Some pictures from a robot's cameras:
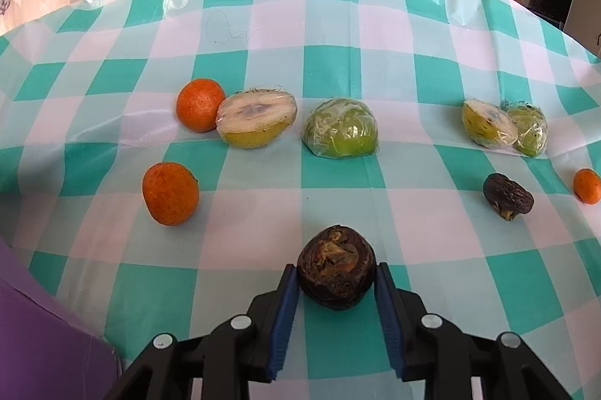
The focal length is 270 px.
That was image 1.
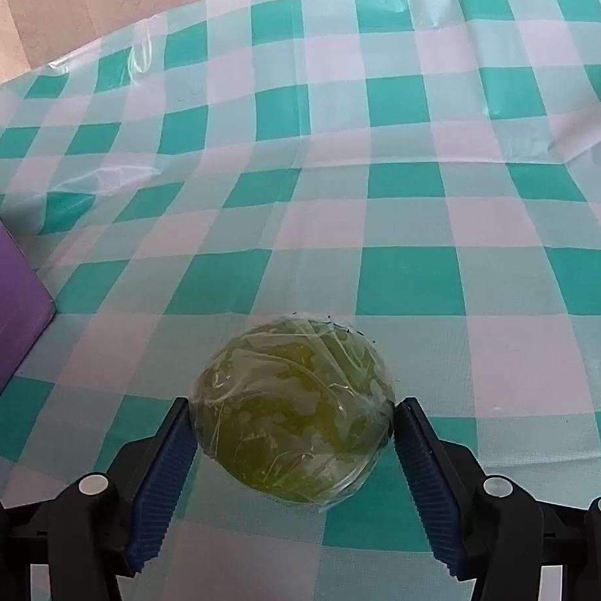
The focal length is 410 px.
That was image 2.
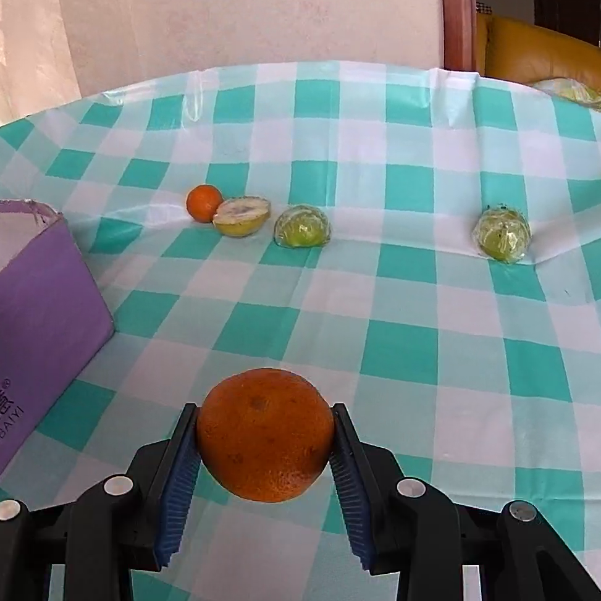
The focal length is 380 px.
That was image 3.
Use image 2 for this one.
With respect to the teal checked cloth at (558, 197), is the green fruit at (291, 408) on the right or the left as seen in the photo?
Left

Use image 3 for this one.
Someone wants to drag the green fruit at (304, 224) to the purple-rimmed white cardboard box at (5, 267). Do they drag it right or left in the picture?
Left

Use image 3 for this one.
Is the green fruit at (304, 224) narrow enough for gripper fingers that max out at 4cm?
No

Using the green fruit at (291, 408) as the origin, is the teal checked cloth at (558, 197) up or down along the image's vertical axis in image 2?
Up

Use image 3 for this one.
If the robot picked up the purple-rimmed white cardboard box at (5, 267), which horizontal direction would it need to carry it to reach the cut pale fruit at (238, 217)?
Right

